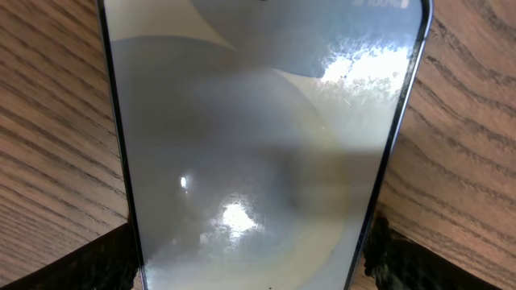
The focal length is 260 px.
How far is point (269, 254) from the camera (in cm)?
9.2
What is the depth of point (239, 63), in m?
0.068
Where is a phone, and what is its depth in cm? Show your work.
Position in the image: (258, 121)
Edges: (120, 144), (393, 144)
Apparent span = 393 − 120 = 273 px
Real span ≈ 8.3 cm
Depth = focal length × real span ÷ apparent span = 260 × 8.3 ÷ 273 = 7.9 cm
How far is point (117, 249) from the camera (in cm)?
8.1
